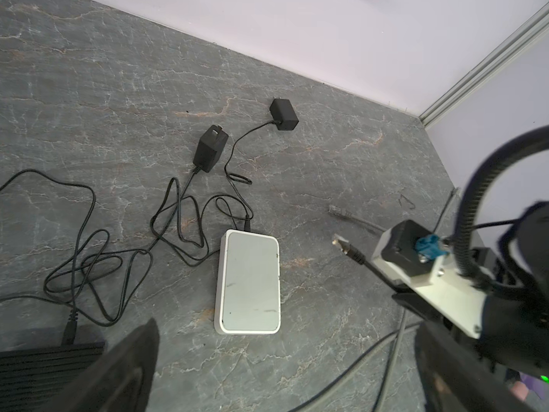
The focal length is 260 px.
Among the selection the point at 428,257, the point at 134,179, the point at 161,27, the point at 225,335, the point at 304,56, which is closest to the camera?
the point at 428,257

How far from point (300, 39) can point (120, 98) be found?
37.5 centimetres

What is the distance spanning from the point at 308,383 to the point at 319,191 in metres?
0.257

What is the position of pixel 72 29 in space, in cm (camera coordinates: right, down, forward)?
(-29.0, -23.7, 36.7)

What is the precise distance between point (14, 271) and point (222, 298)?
183mm

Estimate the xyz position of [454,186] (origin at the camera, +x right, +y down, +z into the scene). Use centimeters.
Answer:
(47.5, -4.9, 67.9)

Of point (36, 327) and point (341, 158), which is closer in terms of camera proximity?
point (36, 327)

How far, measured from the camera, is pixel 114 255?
27.4 centimetres

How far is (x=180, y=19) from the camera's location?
1.526 feet

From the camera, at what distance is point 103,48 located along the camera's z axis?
14.84 inches

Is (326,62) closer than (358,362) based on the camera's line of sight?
No

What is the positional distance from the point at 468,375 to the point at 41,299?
1.001ft

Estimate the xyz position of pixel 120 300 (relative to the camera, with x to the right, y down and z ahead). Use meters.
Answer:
(-0.150, 0.085, 0.261)

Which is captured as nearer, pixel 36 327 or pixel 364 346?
pixel 36 327

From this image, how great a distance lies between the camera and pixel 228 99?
0.445m

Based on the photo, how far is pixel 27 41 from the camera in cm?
33.0

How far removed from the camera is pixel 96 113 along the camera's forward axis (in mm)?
331

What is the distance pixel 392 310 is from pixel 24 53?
1.953 feet

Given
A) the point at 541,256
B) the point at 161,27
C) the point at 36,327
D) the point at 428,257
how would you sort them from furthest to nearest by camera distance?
the point at 161,27 > the point at 36,327 > the point at 428,257 > the point at 541,256

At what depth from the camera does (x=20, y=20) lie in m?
0.339

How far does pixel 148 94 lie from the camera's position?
14.84 inches

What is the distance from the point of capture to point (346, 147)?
1.764 feet

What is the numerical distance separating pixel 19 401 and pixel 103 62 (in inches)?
14.55
